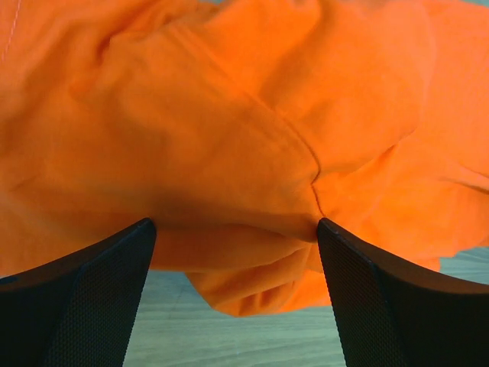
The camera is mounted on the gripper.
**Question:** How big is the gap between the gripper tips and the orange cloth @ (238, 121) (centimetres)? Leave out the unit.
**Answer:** 5

